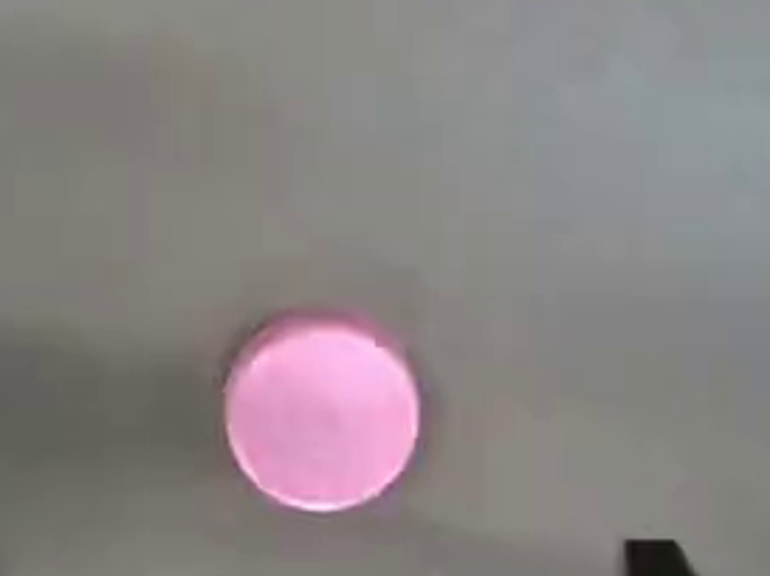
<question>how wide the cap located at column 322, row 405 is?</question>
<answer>41 millimetres.</answer>
